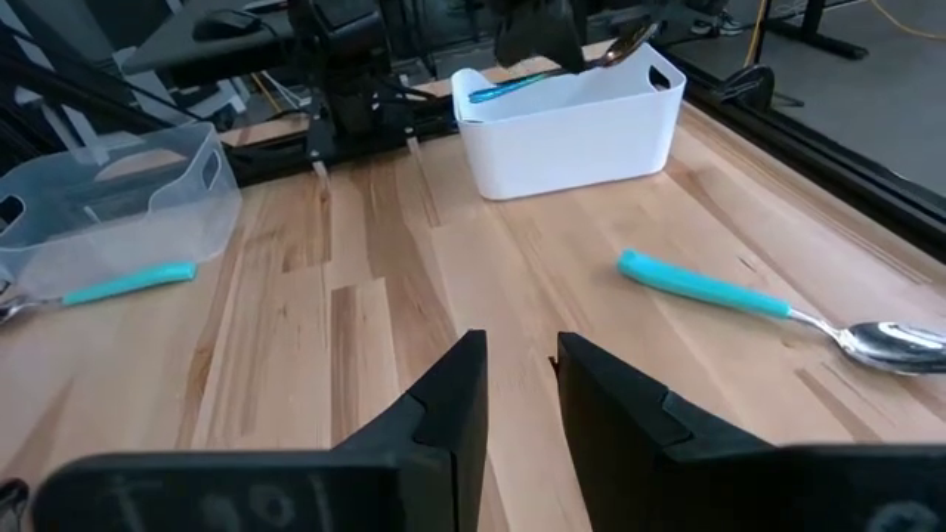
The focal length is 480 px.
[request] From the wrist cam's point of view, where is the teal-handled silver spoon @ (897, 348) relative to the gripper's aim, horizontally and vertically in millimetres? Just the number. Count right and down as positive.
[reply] [+214, +77]
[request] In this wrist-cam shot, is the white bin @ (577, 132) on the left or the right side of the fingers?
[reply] right
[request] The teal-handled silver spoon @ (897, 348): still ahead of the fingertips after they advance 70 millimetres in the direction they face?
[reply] Yes
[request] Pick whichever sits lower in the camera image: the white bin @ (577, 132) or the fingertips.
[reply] The fingertips
